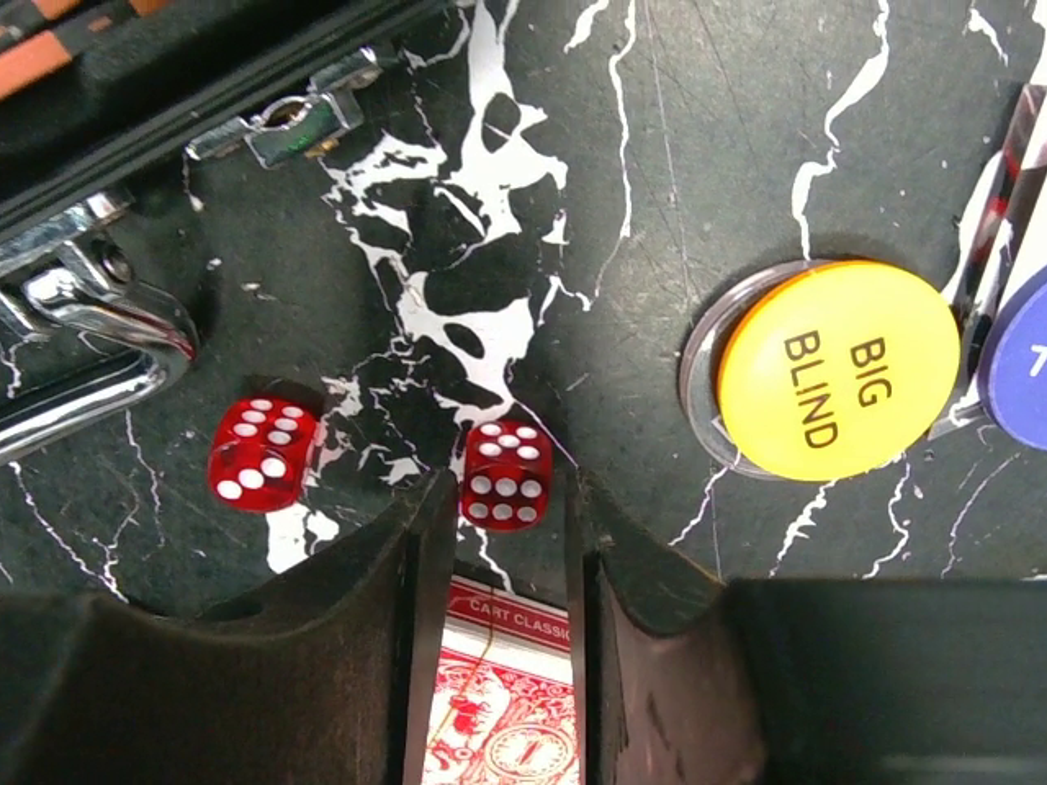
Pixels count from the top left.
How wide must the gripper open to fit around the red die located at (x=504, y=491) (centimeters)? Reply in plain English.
The real-world width of the red die located at (x=504, y=491) is close to 1.9cm.

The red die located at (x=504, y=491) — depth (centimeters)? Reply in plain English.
Along the camera's viewing axis, the red die located at (x=504, y=491) is 15.1cm out.

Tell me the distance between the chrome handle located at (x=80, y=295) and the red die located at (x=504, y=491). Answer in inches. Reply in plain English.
Measured point to point, the chrome handle located at (x=80, y=295) and the red die located at (x=504, y=491) are 3.3in apart.

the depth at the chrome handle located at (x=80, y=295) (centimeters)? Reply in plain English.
The range from the camera to the chrome handle located at (x=80, y=295) is 10.7cm.

